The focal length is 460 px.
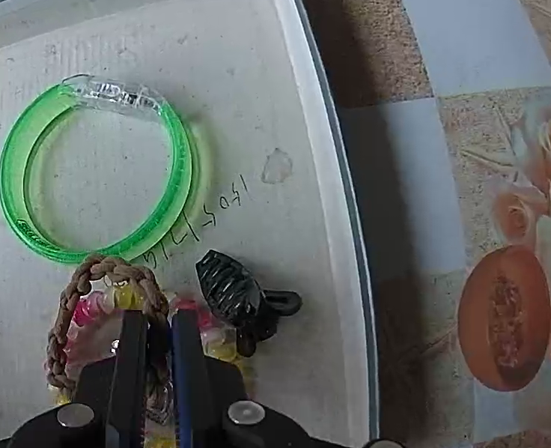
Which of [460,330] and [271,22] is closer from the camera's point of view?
[460,330]

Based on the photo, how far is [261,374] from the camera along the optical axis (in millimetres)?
156

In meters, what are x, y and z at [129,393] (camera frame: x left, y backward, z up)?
(0.027, -0.082, -0.033)

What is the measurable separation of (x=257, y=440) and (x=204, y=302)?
87mm

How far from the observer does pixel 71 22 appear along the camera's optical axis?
0.603ft

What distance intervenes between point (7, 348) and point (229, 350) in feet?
0.296

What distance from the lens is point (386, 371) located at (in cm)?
15.8

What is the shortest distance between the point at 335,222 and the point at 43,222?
11.2 cm

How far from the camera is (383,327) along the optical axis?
161mm

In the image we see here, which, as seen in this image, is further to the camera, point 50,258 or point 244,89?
point 244,89

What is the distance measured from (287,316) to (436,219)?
66 millimetres

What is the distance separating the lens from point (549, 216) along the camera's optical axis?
0.163m

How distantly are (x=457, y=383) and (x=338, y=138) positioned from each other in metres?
0.099

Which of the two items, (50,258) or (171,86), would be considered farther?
(171,86)

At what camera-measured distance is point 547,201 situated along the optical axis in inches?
6.45

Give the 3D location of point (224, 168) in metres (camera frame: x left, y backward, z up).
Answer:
(0.019, -0.169, 0.020)

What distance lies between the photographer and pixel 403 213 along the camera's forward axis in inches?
6.63

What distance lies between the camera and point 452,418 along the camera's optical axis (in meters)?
0.154

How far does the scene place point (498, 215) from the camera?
0.165 meters

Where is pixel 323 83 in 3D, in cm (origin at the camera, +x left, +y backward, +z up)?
(-1.7, -14.3, 4.4)

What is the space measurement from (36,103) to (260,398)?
5.57 inches
